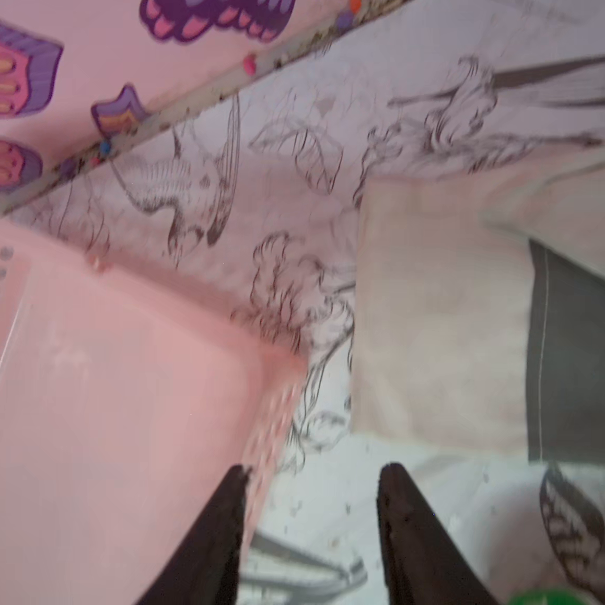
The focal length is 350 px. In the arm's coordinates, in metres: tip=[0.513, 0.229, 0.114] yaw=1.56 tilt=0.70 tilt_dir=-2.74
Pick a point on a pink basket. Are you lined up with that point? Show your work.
Pink basket: pixel (46, 403)
Spot straight below the gripper: (374, 422)
Gap right in the image ≈ -0.240 m
Gap up in the image ≈ -0.004 m
Image right, in the arm's axes = (cos(yaw), sin(yaw)) = (cos(1.56), sin(1.56)) = (0.011, 1.000)
Image up, in the arm's axes = (-sin(yaw), cos(yaw)) = (-1.000, 0.011)
Move = gap right × image right + gap up × image up = -0.240 × (0.011, 1.000) + (-0.004) × (-1.000, 0.011) = (0.001, -0.240) m
Goal = tip + move = (0.513, 0.229) + (0.001, -0.240) = (0.514, -0.011) m
Distance to move = √(0.001² + (-0.240)²) = 0.240 m
Lined up (within 0.02 m)? 0.240 ≥ 0.02, so no
